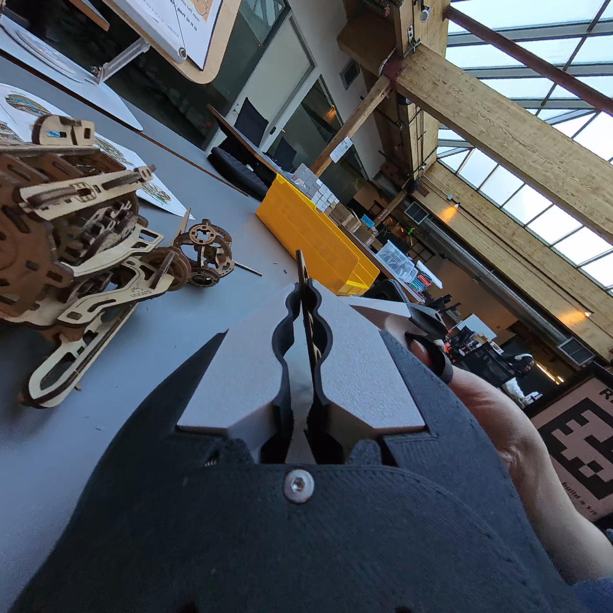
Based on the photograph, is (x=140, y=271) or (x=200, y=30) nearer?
(x=140, y=271)

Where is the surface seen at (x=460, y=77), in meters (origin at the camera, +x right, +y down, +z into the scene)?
(2.248, -3.341, 3.746)

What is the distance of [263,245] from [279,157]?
3.882 meters

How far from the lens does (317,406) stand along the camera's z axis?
0.074 metres

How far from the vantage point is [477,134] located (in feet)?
12.119

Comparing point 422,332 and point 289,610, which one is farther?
point 422,332

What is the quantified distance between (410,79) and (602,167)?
2.882m

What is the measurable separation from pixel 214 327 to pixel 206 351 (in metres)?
0.142

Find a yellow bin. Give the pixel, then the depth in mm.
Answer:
[311,238], 542 mm

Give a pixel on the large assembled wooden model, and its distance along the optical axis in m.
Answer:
(66,238), 0.101 m

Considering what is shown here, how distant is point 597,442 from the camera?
1.859ft

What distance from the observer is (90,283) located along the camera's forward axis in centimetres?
12.4

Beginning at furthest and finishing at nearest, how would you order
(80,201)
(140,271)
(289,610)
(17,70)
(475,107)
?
(475,107)
(17,70)
(140,271)
(80,201)
(289,610)

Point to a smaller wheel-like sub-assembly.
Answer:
(207,250)

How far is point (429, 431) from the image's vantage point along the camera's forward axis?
0.208 feet

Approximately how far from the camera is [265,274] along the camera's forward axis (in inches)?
15.36

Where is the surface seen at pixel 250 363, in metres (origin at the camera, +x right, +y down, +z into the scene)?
(-0.018, 0.018, 0.082)

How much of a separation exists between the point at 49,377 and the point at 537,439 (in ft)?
1.091

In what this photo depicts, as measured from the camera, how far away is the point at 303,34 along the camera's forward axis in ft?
13.486

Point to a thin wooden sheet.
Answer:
(302,268)

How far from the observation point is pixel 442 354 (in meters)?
0.217
